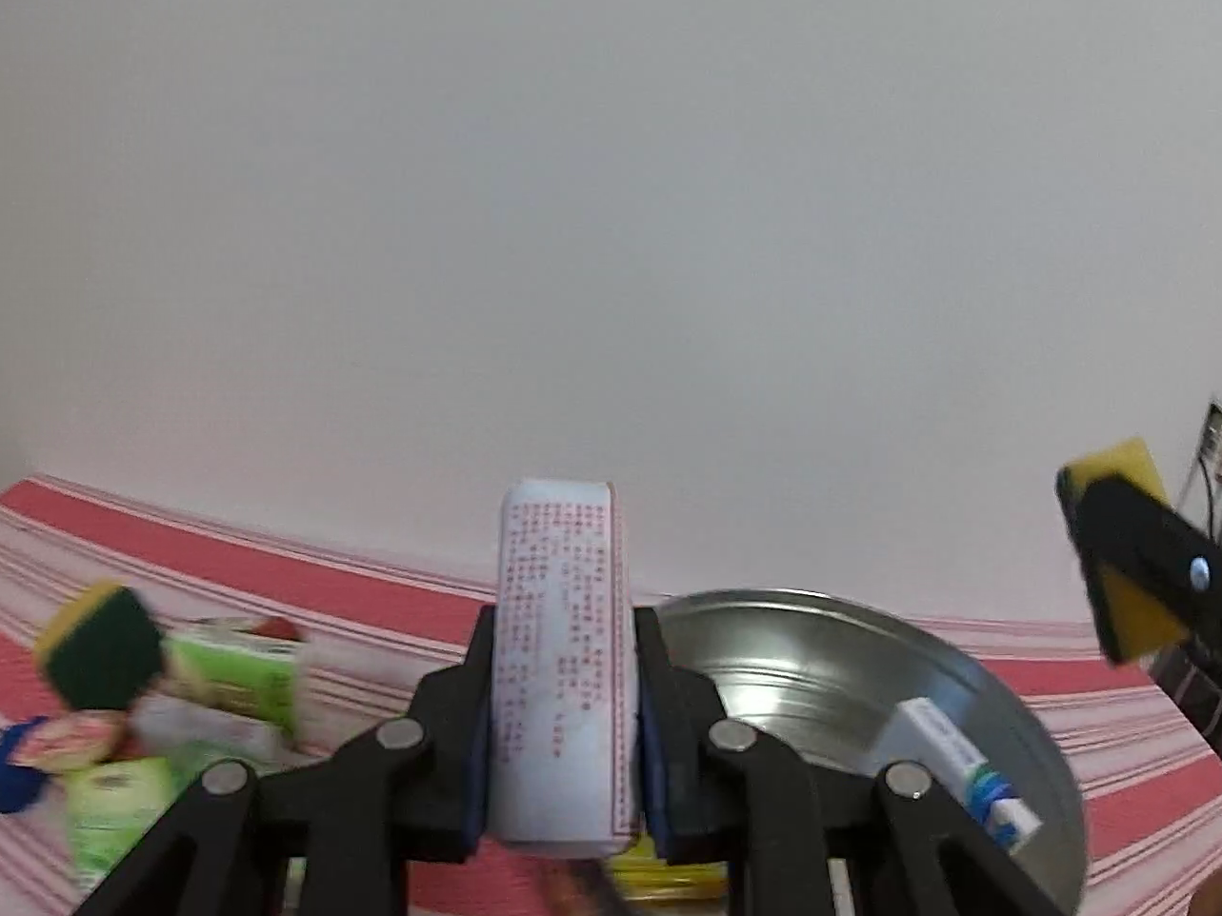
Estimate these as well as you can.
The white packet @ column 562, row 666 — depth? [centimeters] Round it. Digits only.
9
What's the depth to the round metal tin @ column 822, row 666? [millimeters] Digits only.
319
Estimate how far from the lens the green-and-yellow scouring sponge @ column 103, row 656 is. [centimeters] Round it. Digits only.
20
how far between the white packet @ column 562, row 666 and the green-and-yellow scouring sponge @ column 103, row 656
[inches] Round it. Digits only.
10
